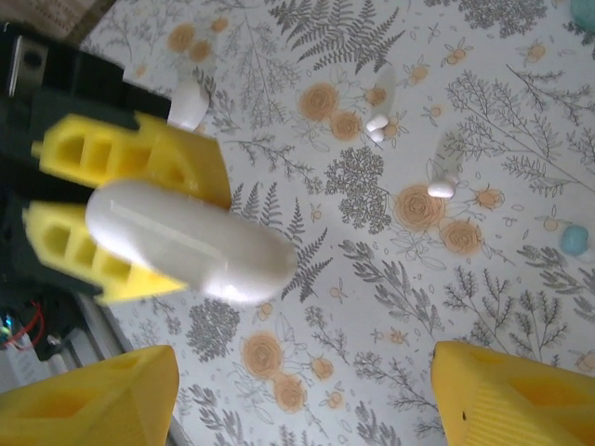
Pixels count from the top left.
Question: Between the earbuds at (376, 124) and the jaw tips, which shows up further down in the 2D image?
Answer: the jaw tips

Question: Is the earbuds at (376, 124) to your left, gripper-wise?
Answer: no

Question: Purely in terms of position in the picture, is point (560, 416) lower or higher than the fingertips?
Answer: lower

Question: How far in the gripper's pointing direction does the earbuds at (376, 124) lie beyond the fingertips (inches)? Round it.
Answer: 10

